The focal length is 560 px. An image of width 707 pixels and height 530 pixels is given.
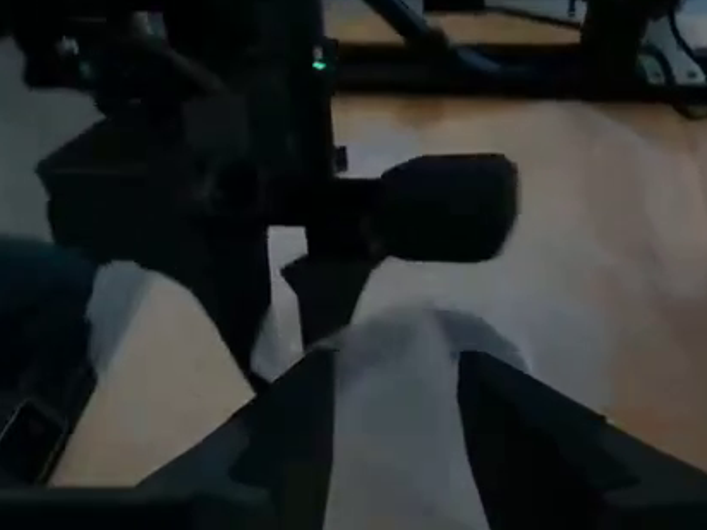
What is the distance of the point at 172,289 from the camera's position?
438 millimetres

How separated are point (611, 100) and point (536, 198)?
159mm

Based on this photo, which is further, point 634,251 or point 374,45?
point 374,45

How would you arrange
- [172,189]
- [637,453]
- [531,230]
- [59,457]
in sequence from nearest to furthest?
[637,453]
[172,189]
[59,457]
[531,230]

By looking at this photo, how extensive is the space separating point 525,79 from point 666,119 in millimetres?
137

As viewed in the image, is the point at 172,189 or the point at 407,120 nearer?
the point at 172,189

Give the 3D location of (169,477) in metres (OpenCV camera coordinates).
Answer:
(-0.020, 0.023, 0.059)

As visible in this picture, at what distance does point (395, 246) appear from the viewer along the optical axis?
0.190 m

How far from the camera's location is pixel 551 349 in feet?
1.245

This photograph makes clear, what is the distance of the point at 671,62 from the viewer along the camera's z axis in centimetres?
52.8

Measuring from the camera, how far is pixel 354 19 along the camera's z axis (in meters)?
0.640

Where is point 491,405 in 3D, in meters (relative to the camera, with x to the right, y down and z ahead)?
(0.021, 0.022, 0.086)

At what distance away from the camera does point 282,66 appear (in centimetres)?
19.9

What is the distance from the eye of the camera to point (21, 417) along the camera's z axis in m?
0.313

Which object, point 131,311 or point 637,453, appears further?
point 131,311

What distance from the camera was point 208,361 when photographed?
39.0 centimetres

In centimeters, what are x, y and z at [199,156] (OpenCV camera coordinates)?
(-4.4, -3.1, 15.8)

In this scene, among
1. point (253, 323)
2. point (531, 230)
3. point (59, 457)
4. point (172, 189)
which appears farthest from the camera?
point (531, 230)

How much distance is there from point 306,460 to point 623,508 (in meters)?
0.037

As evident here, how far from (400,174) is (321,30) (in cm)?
7.0

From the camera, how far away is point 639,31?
515mm

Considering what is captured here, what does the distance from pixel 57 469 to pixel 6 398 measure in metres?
0.059

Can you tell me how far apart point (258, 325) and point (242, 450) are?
195mm
